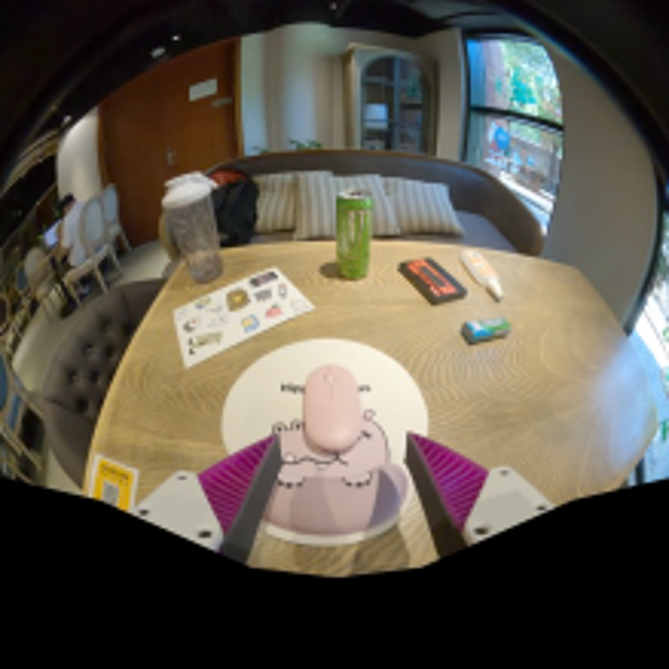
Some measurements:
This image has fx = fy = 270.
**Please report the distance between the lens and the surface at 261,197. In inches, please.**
Close to 48.0 in.

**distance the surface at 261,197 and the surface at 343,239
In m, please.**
Best guess: 1.057 m.

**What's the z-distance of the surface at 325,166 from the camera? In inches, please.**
Roughly 49.3 in.

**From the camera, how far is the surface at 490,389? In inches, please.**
Looks like 11.7 in.

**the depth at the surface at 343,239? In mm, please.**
Roughly 413 mm.

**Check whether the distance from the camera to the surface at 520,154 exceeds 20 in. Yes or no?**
Yes

